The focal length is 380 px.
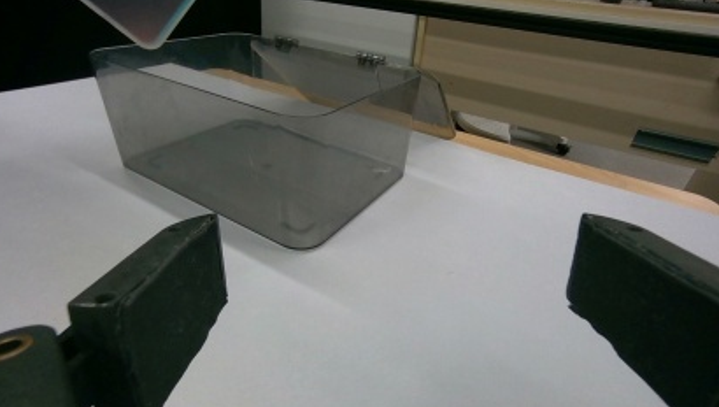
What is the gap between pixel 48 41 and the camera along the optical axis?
105.5 centimetres

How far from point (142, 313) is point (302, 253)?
0.671 feet

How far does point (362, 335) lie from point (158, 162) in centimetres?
22.0

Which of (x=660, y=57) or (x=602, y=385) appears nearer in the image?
(x=602, y=385)

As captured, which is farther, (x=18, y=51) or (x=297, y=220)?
(x=18, y=51)

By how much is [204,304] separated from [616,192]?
0.410 metres

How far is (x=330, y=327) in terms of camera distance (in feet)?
0.700

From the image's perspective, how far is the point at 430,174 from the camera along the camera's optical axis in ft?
1.241

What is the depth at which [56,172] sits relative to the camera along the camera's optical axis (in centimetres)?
33.3

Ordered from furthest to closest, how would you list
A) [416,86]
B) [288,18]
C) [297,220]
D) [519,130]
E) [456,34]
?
[519,130]
[288,18]
[456,34]
[416,86]
[297,220]

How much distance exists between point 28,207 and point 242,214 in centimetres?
16.5

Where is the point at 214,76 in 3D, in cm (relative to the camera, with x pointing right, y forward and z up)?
(-15.6, 41.2, 13.7)

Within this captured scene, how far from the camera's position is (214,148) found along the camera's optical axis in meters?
0.259

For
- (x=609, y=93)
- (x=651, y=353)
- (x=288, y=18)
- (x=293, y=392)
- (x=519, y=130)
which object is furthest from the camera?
(x=519, y=130)

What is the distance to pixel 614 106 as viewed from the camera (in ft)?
3.967

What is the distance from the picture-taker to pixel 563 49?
1.206m

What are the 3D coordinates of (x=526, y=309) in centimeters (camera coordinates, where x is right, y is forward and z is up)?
(10.4, 23.5, -6.6)

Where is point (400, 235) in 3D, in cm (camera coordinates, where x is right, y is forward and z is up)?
(3.1, 29.0, -2.5)

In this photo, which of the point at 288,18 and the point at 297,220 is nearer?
the point at 297,220

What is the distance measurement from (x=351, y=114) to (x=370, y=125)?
3.2cm

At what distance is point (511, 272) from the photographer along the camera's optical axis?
0.860 feet

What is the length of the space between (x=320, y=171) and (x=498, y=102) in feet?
4.362

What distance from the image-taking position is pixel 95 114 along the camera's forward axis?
44.6 cm
